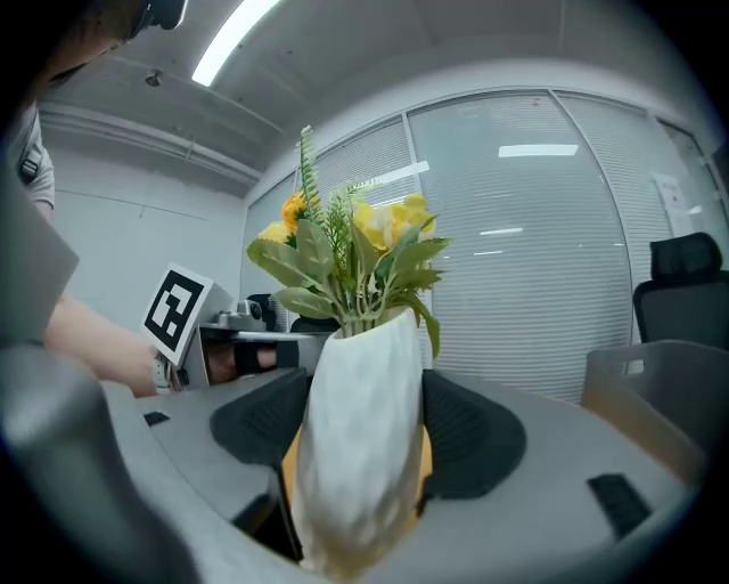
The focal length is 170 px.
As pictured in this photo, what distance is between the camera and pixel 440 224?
2.589 ft

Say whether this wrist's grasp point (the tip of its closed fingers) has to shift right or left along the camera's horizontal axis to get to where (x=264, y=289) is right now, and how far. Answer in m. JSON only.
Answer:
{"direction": "left", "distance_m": 0.991}

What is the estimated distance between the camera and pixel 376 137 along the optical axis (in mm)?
1011

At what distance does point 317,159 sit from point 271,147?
1287 mm

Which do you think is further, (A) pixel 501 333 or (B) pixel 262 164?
(B) pixel 262 164

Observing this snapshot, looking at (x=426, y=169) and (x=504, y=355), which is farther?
(x=426, y=169)

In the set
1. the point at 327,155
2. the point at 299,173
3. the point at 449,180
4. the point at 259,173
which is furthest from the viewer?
the point at 259,173

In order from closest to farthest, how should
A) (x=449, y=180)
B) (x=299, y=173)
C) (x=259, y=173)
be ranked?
(x=449, y=180) → (x=299, y=173) → (x=259, y=173)

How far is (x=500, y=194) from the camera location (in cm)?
64.1

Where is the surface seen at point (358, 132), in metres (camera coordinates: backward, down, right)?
(-1.073, -1.209, -0.071)

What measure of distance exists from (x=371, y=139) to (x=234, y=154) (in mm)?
2203

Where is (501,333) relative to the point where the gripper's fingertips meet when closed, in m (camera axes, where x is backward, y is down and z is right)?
(-0.522, 0.149, 0.598)

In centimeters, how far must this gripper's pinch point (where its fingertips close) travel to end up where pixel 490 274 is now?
79.8

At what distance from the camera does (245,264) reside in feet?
5.938

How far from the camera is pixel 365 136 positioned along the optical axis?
1.064 meters

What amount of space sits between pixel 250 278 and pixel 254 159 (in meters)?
1.920

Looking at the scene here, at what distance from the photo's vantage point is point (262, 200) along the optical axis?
69.04 inches

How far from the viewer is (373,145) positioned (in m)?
1.020

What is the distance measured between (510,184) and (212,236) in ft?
9.295

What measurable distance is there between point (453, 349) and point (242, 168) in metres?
2.809

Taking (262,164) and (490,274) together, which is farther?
(262,164)

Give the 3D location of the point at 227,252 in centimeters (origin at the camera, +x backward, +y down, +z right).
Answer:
(-178.7, -44.0, -176.0)

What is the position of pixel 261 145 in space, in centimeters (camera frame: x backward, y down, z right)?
(-178.8, -201.9, -150.3)

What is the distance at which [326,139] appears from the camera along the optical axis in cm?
125.9

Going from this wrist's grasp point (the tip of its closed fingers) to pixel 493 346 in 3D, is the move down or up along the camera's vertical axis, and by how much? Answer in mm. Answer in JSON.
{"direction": "down", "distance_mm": 208}

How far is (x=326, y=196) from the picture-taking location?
46.97 inches

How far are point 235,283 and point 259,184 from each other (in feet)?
4.363
